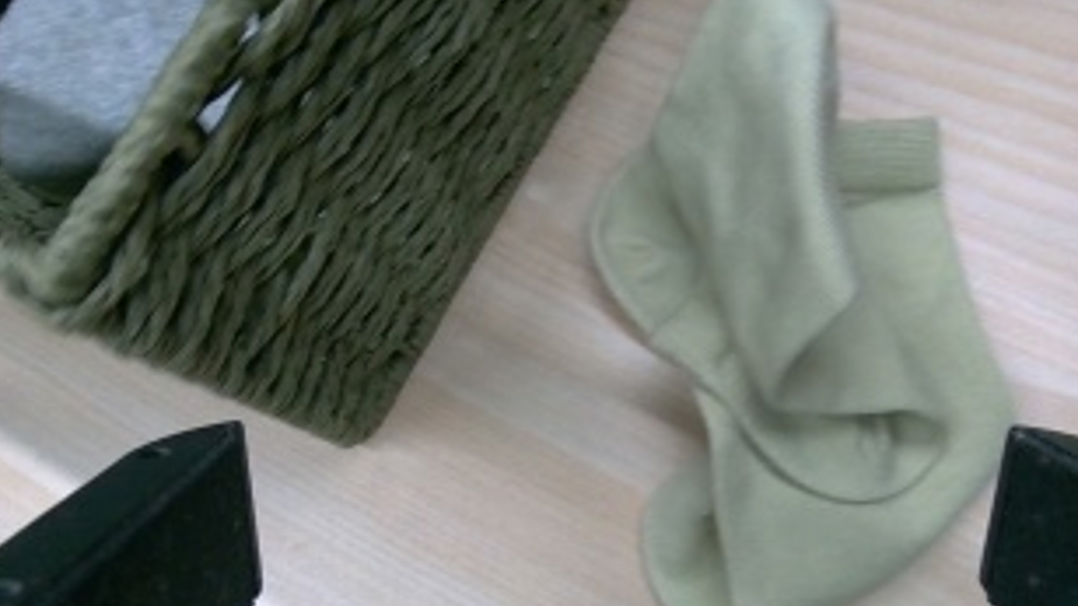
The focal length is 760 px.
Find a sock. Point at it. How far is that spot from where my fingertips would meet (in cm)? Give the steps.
Where the fingertips would meet: at (611, 447), depth ≈ 11.2 cm
Sock: at (778, 250), depth ≈ 17.8 cm
Forward = object depth − fingertip depth = 17.8 − 11.2 = 6.6 cm
Right of the fingertips ≈ 4.4 cm
Down from the fingertips ≈ -4.2 cm
Total distance = √(forward² + right² + down²) = √(6.6² + 4.4² + (-4.2)²) = 9.0 cm
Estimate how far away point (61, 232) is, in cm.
9.9
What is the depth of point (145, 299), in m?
0.112
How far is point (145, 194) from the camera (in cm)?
10.3
